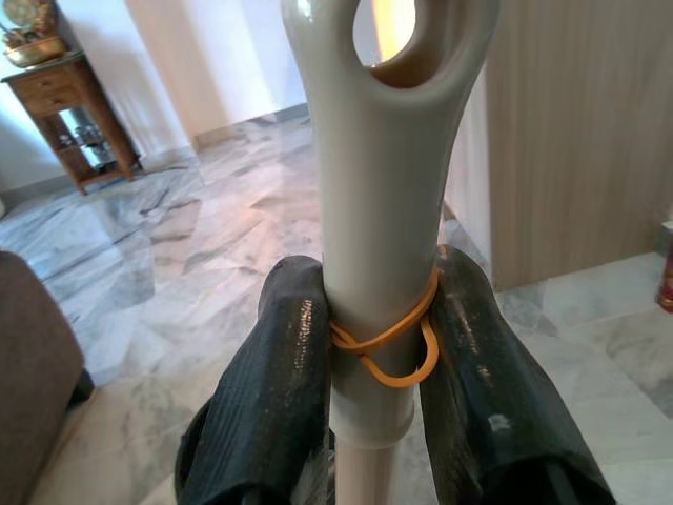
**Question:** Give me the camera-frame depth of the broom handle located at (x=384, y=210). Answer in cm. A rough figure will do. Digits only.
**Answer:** 7

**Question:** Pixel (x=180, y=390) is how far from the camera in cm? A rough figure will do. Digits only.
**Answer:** 113

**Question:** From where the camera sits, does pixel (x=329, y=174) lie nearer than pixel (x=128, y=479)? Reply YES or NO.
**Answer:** YES

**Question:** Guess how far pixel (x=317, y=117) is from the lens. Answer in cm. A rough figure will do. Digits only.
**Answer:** 6

